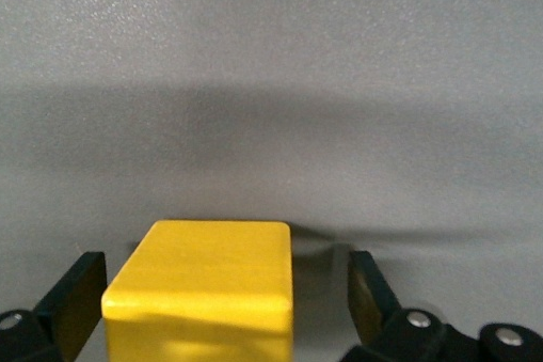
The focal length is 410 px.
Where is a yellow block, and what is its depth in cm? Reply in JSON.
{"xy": [198, 302], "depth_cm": 10.4}
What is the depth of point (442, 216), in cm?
14.7
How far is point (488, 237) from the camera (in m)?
0.15
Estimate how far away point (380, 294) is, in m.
0.12
